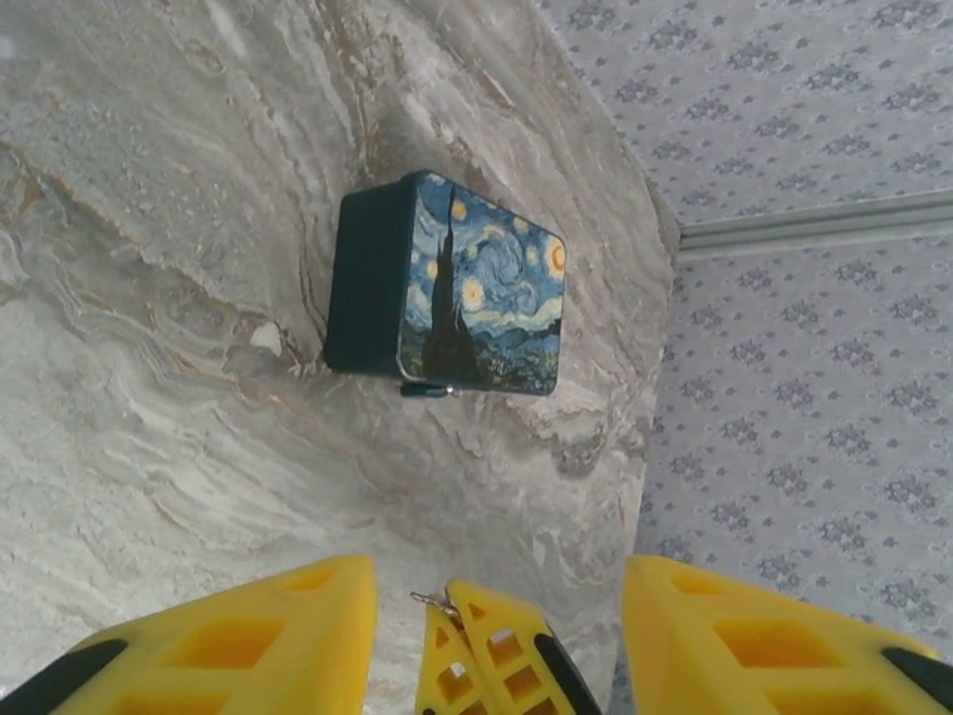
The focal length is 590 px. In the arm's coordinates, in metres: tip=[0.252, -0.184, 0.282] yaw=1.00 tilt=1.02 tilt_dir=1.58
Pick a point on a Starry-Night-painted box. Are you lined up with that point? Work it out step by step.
Starry-Night-painted box: pixel (448, 282)
Where the gripper would land if lowered straight down: (2, 453)
Error right in the image ≈ 0.206 m
Error up in the image ≈ 0.094 m
Image right, in the arm's axes = (cos(yaw), sin(yaw)) = (cos(1.00), sin(1.00)) = (0.540, 0.841)
Image up, in the arm's axes = (-sin(yaw), cos(yaw)) = (-0.841, 0.540)
Move = error right × image right + error up × image up = 0.206 × (0.540, 0.841) + 0.094 × (-0.841, 0.540) = (0.032, 0.224) m
Target = tip + move = (0.252, -0.184) + (0.032, 0.224) = (0.284, 0.040) m
Distance to move = √(0.032² + 0.224²) = 0.226 m
Lined up (within 0.02 m)? 0.226 ≥ 0.02, so no
